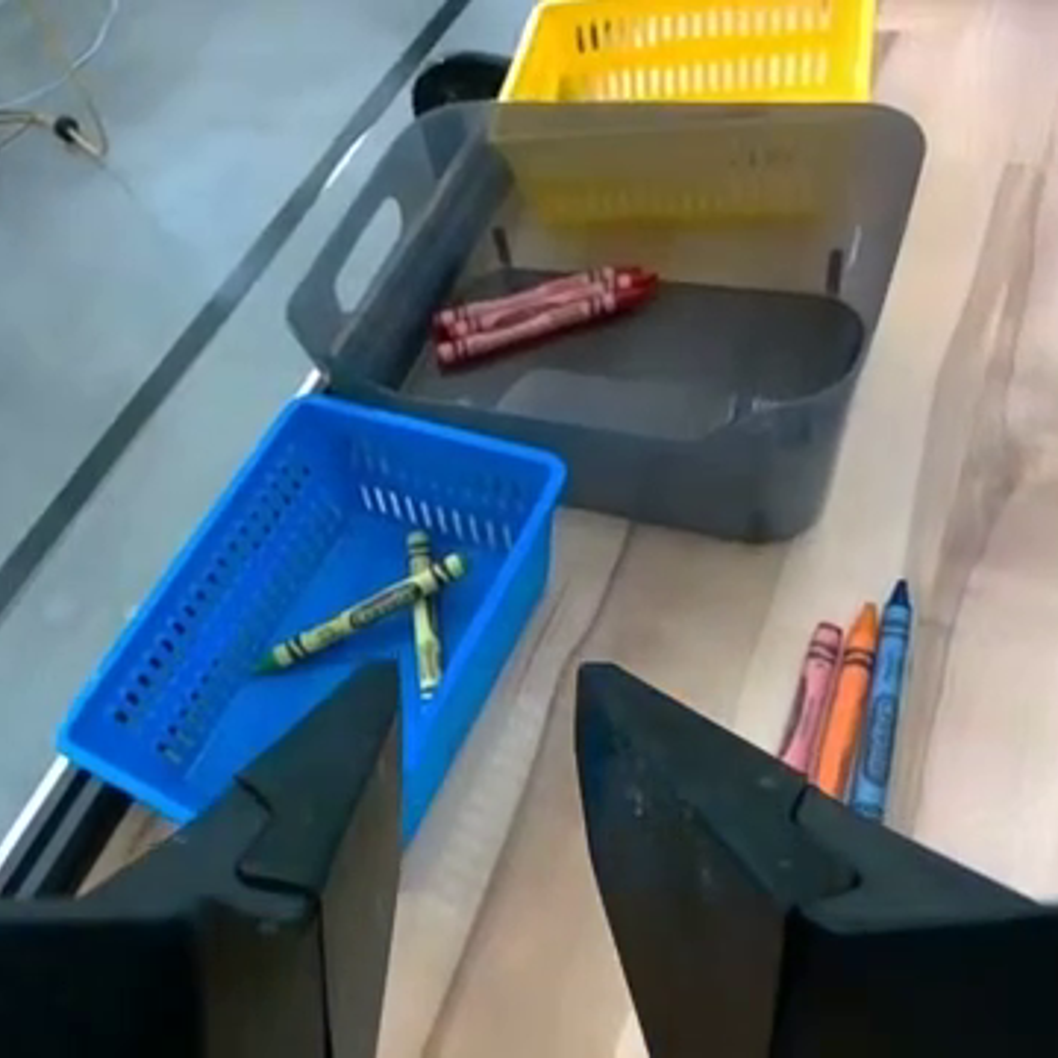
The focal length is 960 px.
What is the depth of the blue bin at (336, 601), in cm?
32.8
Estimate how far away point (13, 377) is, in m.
1.946
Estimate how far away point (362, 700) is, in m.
0.093
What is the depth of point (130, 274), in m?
2.038
